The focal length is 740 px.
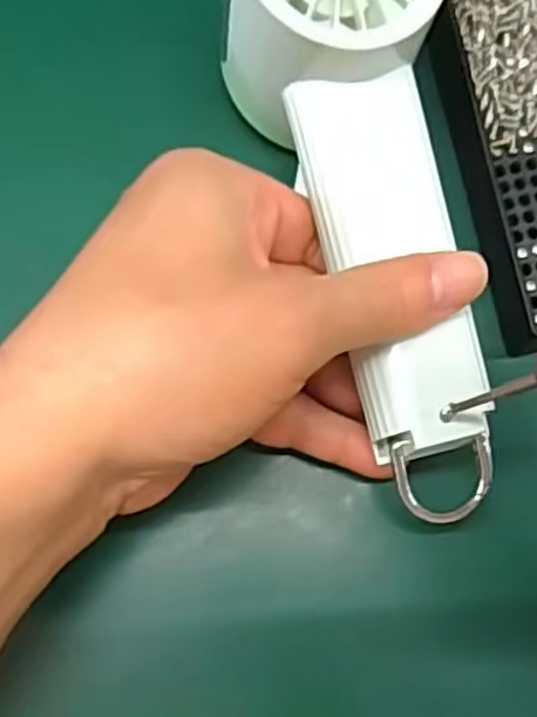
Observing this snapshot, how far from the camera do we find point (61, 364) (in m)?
0.181

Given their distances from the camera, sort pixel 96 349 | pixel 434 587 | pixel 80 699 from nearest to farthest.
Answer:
pixel 96 349 < pixel 80 699 < pixel 434 587

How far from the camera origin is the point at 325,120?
9.85 inches

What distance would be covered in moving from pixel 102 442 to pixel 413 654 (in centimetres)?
14.3

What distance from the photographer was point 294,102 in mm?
253

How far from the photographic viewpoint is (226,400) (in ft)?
0.609

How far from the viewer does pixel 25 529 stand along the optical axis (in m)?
0.180

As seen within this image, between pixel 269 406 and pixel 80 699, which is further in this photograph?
pixel 80 699

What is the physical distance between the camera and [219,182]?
0.212 metres

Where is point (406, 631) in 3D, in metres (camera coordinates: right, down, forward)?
(0.050, 0.099, 0.252)

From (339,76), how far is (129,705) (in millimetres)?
209

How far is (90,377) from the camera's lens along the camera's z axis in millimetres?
178

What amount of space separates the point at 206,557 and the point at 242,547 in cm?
1.3

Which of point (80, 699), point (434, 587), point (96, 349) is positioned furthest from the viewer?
point (434, 587)

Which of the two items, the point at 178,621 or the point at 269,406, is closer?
the point at 269,406

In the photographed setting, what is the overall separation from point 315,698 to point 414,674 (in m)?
0.037

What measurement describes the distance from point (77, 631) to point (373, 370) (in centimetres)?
12.8

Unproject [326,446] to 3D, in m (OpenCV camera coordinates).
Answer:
(0.019, 0.030, 0.246)

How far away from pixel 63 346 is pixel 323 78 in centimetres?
11.9

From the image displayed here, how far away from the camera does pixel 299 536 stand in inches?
10.06

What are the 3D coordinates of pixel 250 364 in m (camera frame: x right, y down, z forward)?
(-0.004, 0.003, 0.186)

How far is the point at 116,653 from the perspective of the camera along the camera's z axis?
238 millimetres
